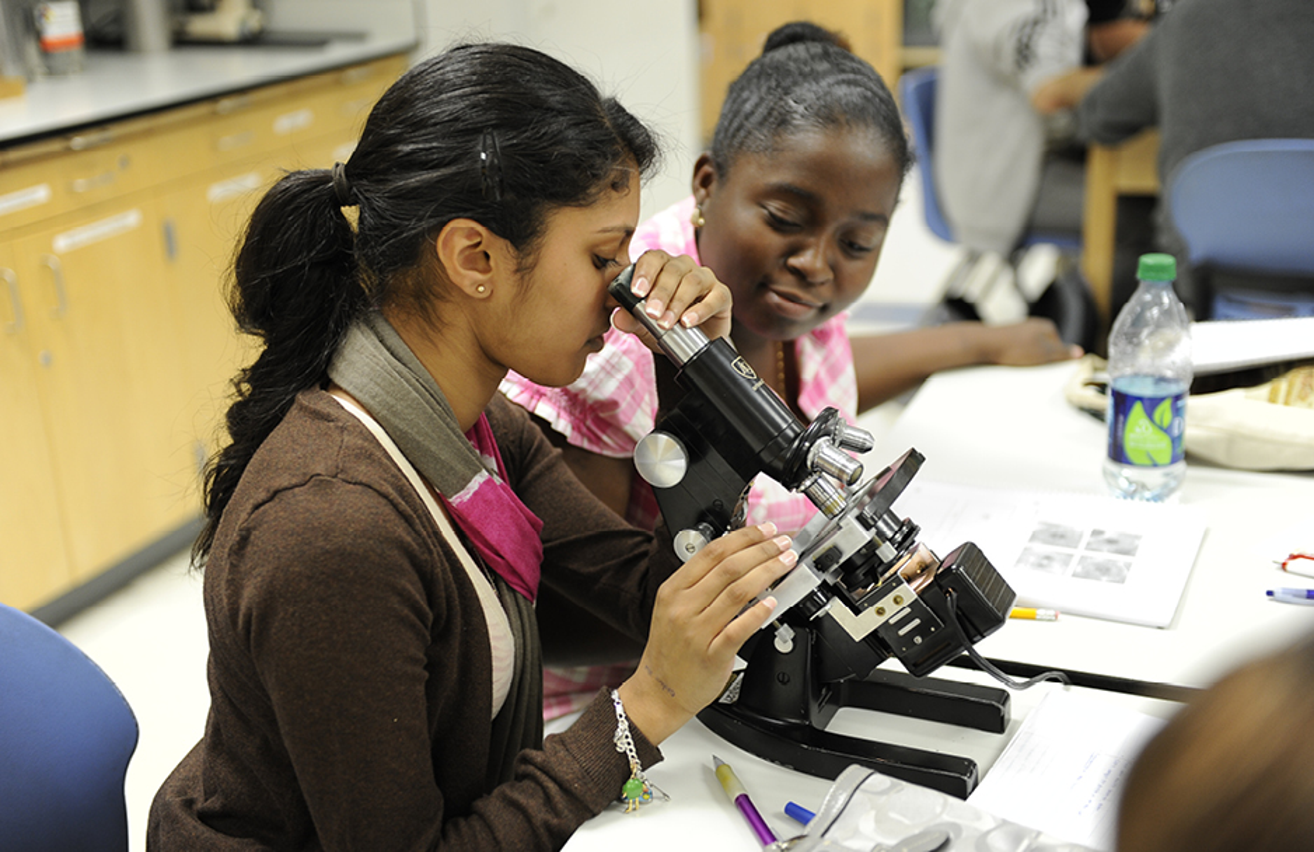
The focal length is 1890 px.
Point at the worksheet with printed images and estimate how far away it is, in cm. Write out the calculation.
Pixel: (1068, 547)
Edge pixels: (894, 505), (1188, 575)
Size in pixels = √((1188 − 894)² + (575 − 505)²) = 302 px
Physical size ≈ 23.3 cm
Depth = focal length × physical size ÷ size in pixels = 1890 × 23.3 ÷ 302 = 145.8 cm
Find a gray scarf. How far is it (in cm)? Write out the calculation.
Pixel: (450, 475)
Edge pixels: (370, 311), (538, 744)
Size in pixels = √((538 − 370)² + (744 − 311)²) = 464 px
Physical size ≈ 30.1 cm
Depth = focal length × physical size ÷ size in pixels = 1890 × 30.1 ÷ 464 = 122.6 cm
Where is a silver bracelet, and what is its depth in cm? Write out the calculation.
Pixel: (636, 775)
Edge pixels: (614, 690), (642, 803)
Size in pixels = √((642 − 614)² + (803 − 690)²) = 116 px
Physical size ≈ 7.4 cm
Depth = focal length × physical size ÷ size in pixels = 1890 × 7.4 ÷ 116 = 120.6 cm
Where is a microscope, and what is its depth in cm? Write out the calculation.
Pixel: (832, 573)
Edge pixels: (631, 266), (963, 796)
Size in pixels = √((963 − 631)² + (796 − 266)²) = 625 px
Physical size ≈ 39.9 cm
Depth = focal length × physical size ÷ size in pixels = 1890 × 39.9 ÷ 625 = 120.7 cm
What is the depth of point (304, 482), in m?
1.157
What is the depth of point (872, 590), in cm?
117.7
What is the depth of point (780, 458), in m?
1.194
